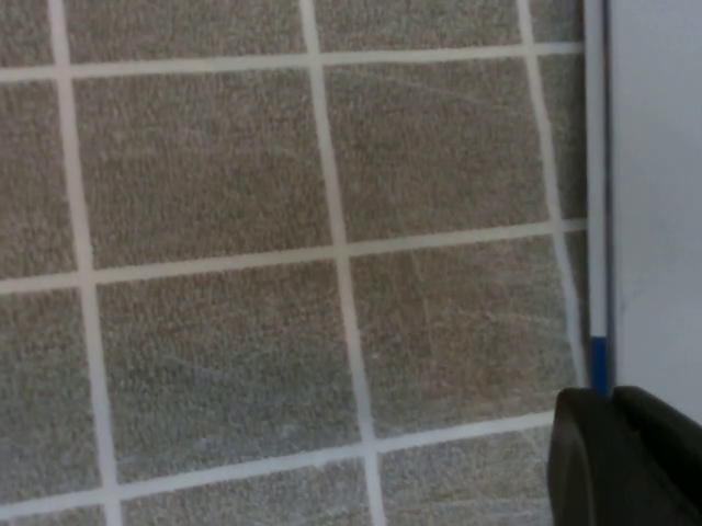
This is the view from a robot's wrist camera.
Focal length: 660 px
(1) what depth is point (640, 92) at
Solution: 7.2in
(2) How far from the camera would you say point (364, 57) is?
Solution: 6.9in
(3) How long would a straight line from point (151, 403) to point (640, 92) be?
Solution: 5.9in
